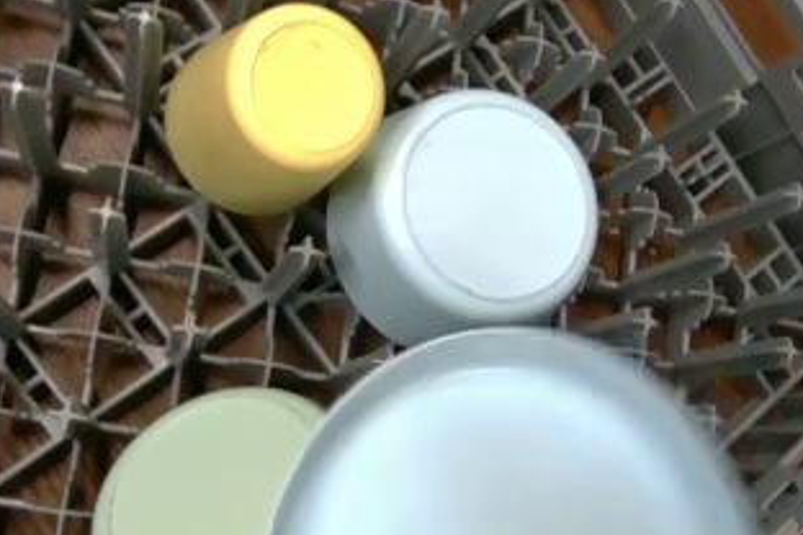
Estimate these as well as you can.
Is the width of the yellow cup too great for fingers that open to 0.1 meters?
No
Judging by the image, which way, down or up, should the pale-blue bowl located at (461, 209) go to reach the yellow cup?
Up
The yellow cup is the destination. Which way should the pale-blue bowl located at (461, 209) be pushed: left or right?
Left
